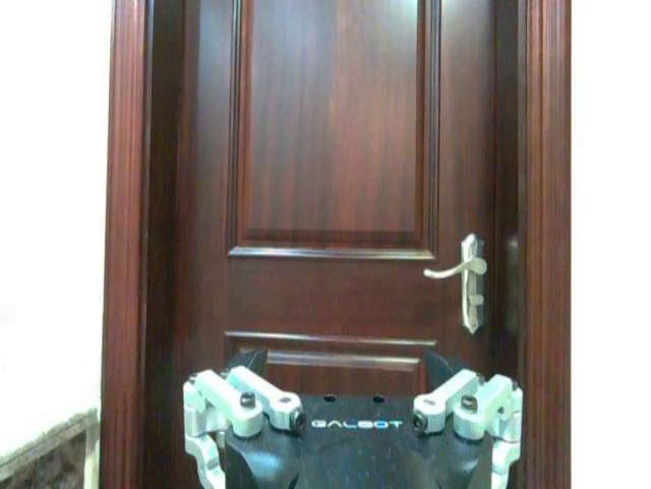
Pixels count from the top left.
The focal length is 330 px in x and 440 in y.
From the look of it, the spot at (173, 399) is seventy-two centimetres from the camera.
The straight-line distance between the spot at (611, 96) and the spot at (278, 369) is seventy-four centimetres.
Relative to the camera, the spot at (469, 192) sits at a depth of sixty-nine centimetres.
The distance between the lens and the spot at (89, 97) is sixty-nine centimetres.
